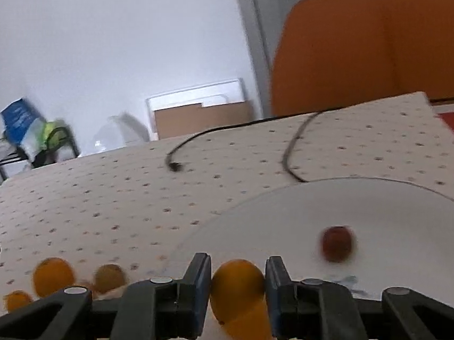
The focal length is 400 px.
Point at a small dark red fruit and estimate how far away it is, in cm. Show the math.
Position in the image: (337, 243)
Opposite edges: (337, 226), (337, 263)
Size in the image = 263 − 226 = 37 px
True size ≈ 2.6 cm
Distance = focal length × true size / size in the image = 400 × 2.6 / 37 = 28.1 cm
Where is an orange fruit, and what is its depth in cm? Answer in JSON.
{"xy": [241, 301], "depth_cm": 12.0}
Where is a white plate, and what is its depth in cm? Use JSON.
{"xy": [416, 222], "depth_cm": 25.9}
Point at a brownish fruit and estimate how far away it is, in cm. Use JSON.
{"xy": [110, 276], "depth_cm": 29.1}
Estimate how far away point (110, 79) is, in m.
1.818
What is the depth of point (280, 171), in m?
0.425
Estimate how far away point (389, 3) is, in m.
0.683
